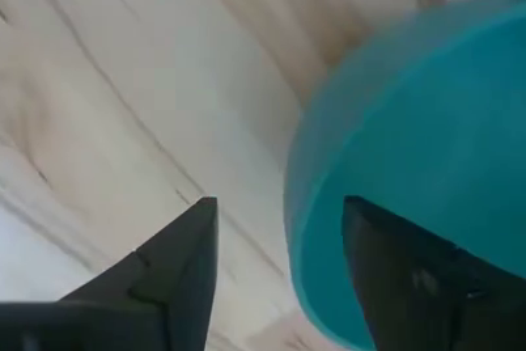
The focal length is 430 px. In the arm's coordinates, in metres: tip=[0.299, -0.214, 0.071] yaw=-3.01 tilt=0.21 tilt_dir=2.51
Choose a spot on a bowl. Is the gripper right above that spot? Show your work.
Bowl: pixel (487, 123)
Where the gripper would land: (233, 87)
Error right in the image ≈ 0.118 m
Error up in the image ≈ -0.021 m
Image right, in the arm's axes = (cos(yaw), sin(yaw)) = (cos(-3.01), sin(-3.01)) = (-0.991, -0.131)
Image up, in the arm's axes = (-sin(yaw), cos(yaw)) = (0.131, -0.991)
Move = error right · image right + error up · image up = 0.118 · (-0.991, -0.131) + (-0.021) · (0.131, -0.991) = (-0.120, 0.005) m
Target = tip + move = (0.299, -0.214) + (-0.120, 0.005) = (0.179, -0.209) m
Distance to move = √((-0.120)² + 0.005²) = 0.120 m
Lined up (within 0.02 m)? 0.120 ≥ 0.02, so no
